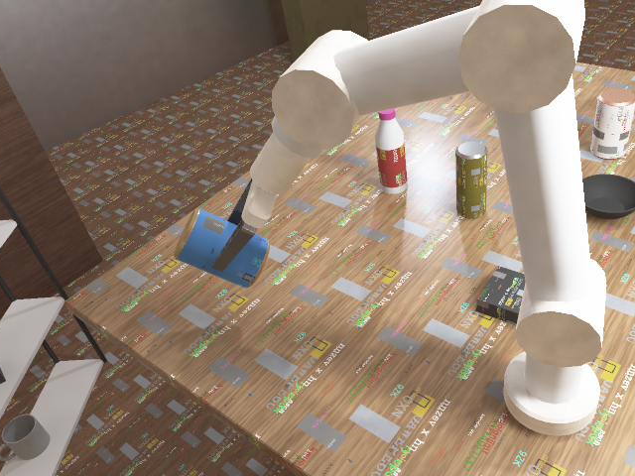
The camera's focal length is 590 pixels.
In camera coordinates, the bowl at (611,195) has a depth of 102.7 cm.
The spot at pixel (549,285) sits 58.8 cm from the camera.
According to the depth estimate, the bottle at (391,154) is 109.1 cm from the camera.
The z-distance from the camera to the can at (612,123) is 106.9 cm.
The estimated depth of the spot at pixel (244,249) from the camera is 79.0 cm.
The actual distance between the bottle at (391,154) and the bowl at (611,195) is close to 40.2 cm.
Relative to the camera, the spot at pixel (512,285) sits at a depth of 87.5 cm.
